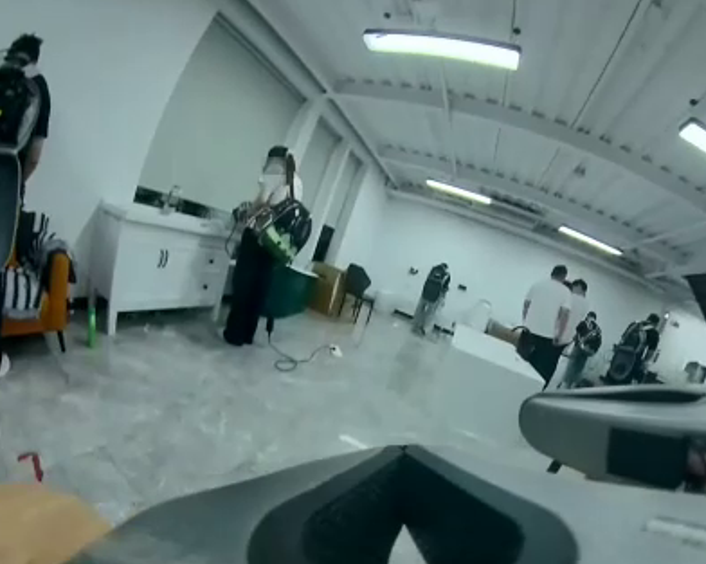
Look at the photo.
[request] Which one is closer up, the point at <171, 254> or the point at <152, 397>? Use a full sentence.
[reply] Looking at the point at <171, 254> and the point at <152, 397>, the camera sits closer to the point at <152, 397>.
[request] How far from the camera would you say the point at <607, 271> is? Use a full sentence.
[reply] By my estimate, the point at <607, 271> is 11.7 feet from the camera.
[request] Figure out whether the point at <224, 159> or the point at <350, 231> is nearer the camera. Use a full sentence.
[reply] Between the point at <224, 159> and the point at <350, 231>, the nearer to the camera turns out to be the point at <224, 159>.
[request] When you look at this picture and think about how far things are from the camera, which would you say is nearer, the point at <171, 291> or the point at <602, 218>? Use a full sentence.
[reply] From the camera's viewpoint, the closer of the point at <171, 291> and the point at <602, 218> is the point at <171, 291>.
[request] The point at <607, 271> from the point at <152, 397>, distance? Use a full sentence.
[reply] In the real scene, the point at <607, 271> and the point at <152, 397> are separated by 19.7 feet, point to point.
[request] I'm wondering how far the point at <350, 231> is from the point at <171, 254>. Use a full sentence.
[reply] Taking depth into account, the point at <171, 254> and the point at <350, 231> are 10.7 feet apart.
